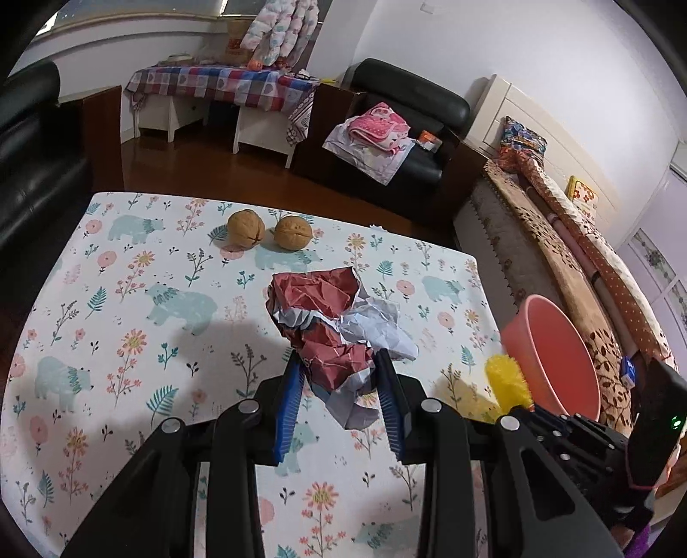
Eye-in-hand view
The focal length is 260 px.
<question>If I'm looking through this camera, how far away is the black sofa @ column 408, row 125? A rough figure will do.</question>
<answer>approximately 1.33 meters</answer>
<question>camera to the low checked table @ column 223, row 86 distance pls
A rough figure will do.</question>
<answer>approximately 0.98 meters</answer>
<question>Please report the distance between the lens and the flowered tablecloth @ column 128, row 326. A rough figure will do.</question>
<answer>approximately 0.15 meters</answer>
